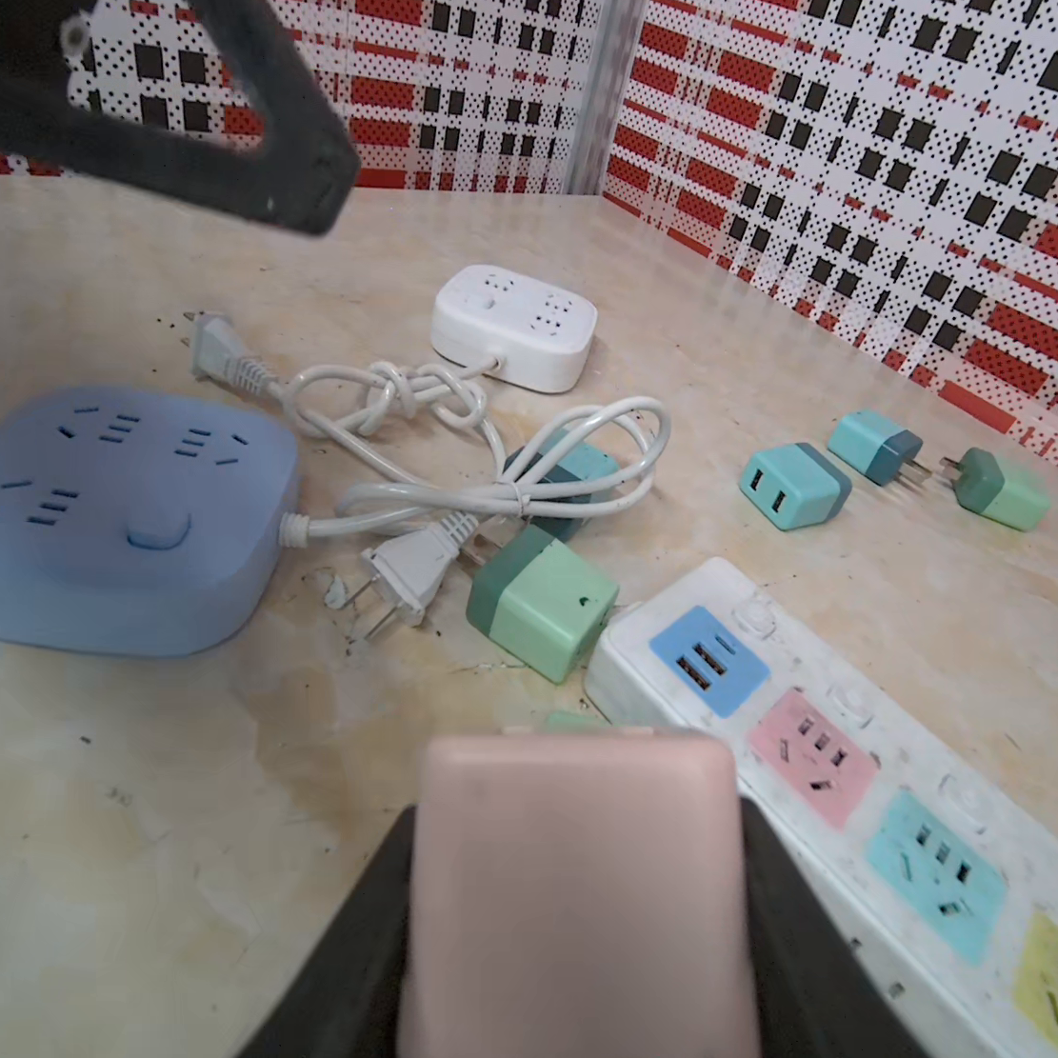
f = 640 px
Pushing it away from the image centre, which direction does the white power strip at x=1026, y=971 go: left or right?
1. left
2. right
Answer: 2
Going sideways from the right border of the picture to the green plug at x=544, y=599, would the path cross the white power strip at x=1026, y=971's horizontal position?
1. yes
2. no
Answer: 1
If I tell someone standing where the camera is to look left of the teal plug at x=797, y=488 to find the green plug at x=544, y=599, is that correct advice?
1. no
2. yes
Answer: 2
